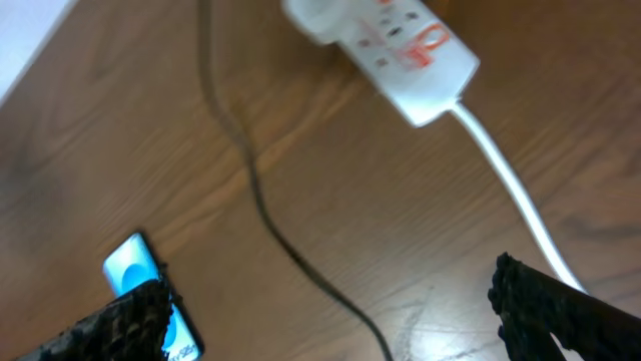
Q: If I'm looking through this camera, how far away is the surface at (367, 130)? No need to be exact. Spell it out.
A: Two hundred ninety millimetres.
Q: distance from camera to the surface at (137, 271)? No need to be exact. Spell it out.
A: Three hundred sixty-nine millimetres.
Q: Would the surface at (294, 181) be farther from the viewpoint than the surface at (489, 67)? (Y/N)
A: Y.
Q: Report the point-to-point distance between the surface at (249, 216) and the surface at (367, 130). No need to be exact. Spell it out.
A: One hundred forty-five millimetres.
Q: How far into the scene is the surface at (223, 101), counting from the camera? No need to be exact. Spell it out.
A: Three hundred forty-two millimetres.
